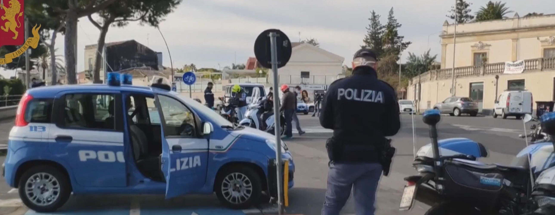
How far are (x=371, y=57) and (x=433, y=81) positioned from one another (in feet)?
165

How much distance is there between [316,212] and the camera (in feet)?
23.4

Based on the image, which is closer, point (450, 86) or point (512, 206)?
point (512, 206)

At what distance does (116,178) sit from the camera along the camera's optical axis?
680 cm

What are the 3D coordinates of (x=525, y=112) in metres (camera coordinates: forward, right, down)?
(5.53, 2.57, 0.05)

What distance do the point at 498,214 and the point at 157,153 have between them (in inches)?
181

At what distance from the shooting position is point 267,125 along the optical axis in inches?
634

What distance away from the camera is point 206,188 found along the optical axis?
695 centimetres

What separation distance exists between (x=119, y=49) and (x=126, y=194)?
7250cm

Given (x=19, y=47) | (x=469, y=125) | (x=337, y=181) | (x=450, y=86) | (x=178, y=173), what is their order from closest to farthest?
(x=337, y=181) → (x=178, y=173) → (x=469, y=125) → (x=19, y=47) → (x=450, y=86)

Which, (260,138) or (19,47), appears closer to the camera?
(260,138)

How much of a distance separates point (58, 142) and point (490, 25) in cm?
4926

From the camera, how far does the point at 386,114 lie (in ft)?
14.4

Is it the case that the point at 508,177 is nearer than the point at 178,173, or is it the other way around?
the point at 508,177

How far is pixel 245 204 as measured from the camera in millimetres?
7085

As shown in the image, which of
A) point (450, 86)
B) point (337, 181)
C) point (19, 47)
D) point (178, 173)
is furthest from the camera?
point (450, 86)

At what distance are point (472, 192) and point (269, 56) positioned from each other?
116 inches

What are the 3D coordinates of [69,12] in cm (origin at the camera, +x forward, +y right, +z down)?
(2190, -847, -387)

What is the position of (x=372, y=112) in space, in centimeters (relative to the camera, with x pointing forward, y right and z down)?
(431, 77, 4)

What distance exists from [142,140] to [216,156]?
1.22m

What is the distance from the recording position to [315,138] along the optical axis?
678 inches

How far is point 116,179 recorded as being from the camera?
6800mm

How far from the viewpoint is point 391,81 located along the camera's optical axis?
68999mm
